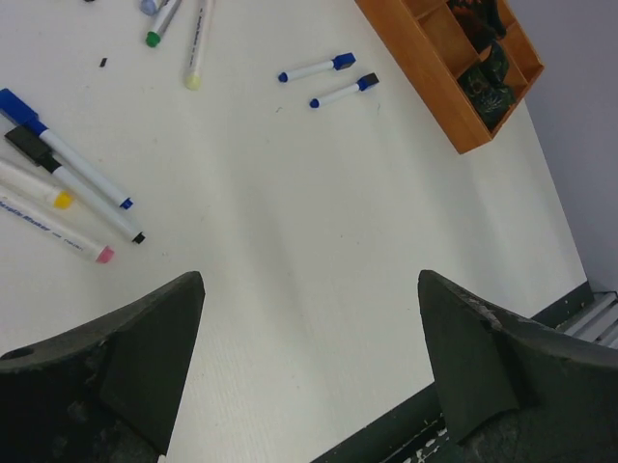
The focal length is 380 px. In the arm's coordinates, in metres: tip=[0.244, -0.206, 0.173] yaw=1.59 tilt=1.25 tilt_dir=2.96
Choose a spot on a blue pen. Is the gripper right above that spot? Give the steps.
Blue pen: pixel (77, 164)
Spot straight below the gripper: (198, 313)
Error right in the picture ~ -0.094 m
Error up in the picture ~ 0.094 m
Picture right, in the arm's axes = (cos(yaw), sin(yaw)) = (cos(1.59), sin(1.59)) = (-0.019, 1.000)
Picture up, in the arm's axes = (-sin(yaw), cos(yaw)) = (-1.000, -0.019)
Move = error right * picture right + error up * picture up = -0.094 * (-0.019, 1.000) + 0.094 * (-1.000, -0.019) = (-0.092, -0.096) m
Target = tip + move = (0.244, -0.206) + (-0.092, -0.096) = (0.152, -0.302) m
Length of the move = sqrt((-0.092)**2 + (-0.096)**2) = 0.133 m
Lined up (within 0.02 m)? 0.133 >= 0.02, so no
